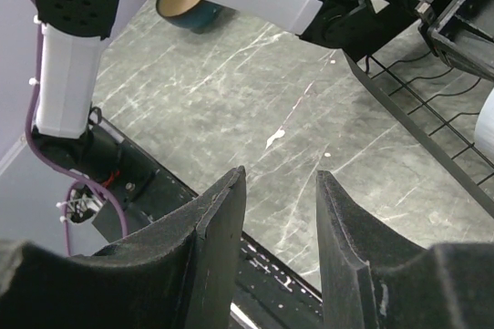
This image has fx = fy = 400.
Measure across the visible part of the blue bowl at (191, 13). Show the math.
Physical size ≈ 11.2 cm
Edges: (155, 3), (214, 19)
Apparent size = √((214 - 155)² + (19 - 3)²) = 61 px
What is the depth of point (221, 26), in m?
0.70
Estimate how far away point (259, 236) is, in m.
0.47
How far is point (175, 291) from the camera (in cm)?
6.2
